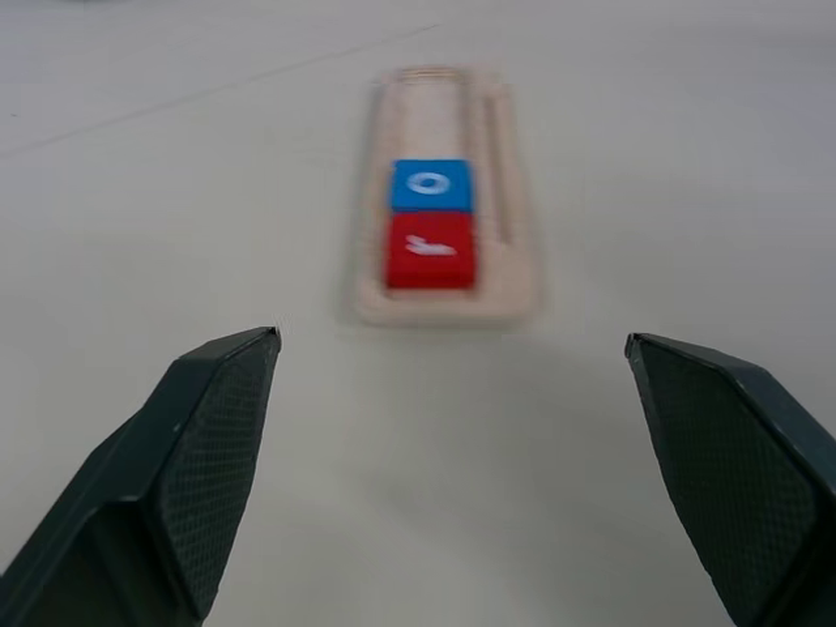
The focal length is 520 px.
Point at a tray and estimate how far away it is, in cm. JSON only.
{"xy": [504, 268], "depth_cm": 19.0}
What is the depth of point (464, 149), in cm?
23.7
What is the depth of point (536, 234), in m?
0.20
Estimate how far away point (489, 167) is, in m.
0.23
